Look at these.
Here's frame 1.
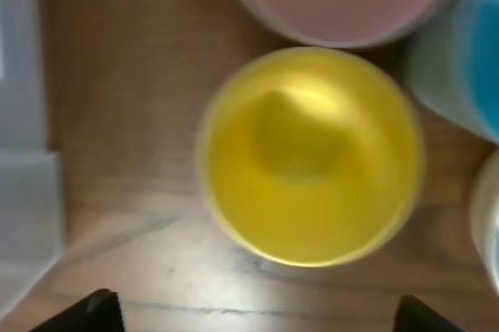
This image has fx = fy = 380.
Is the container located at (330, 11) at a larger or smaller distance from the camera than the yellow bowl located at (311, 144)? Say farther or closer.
closer
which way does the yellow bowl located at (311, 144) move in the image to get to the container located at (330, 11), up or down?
up
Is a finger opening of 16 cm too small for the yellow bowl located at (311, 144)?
nope
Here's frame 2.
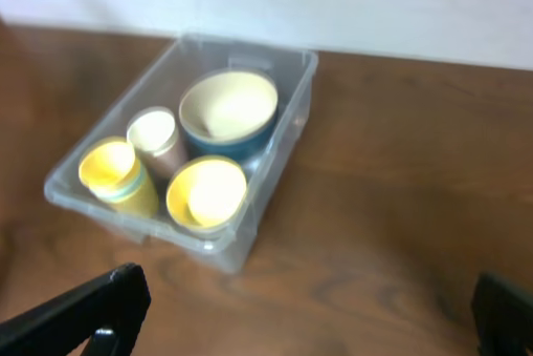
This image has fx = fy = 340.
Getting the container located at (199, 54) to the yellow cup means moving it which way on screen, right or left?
left
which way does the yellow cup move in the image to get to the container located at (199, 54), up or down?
up
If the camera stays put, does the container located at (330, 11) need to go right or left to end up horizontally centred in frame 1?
left
